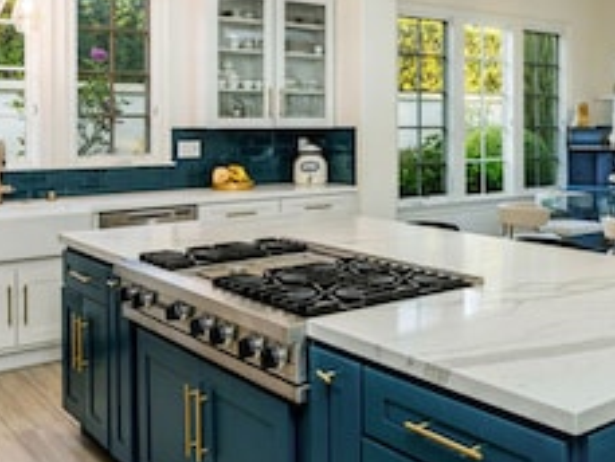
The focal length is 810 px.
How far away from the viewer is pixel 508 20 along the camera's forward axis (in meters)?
7.18

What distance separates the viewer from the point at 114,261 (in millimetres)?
3181

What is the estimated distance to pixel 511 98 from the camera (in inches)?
288

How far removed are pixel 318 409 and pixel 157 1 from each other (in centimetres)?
406

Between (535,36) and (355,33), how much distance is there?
2516 millimetres

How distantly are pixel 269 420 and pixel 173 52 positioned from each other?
150 inches

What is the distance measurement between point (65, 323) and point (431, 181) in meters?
3.87

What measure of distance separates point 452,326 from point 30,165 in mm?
3860

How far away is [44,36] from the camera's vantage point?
16.9 ft

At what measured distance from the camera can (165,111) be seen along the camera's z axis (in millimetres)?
5575

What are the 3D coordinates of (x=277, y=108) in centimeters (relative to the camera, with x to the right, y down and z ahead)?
(-18, -87, 575)

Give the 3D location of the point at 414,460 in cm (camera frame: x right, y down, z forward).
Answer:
(24, 47, 177)

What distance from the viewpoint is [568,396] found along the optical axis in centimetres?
142

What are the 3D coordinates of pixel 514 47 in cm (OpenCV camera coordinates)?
(195, -173, 725)

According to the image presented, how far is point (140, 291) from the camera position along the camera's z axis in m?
2.95

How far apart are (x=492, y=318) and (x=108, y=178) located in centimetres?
395

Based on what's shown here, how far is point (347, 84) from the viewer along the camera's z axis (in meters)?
5.94

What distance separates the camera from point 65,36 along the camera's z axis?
205 inches
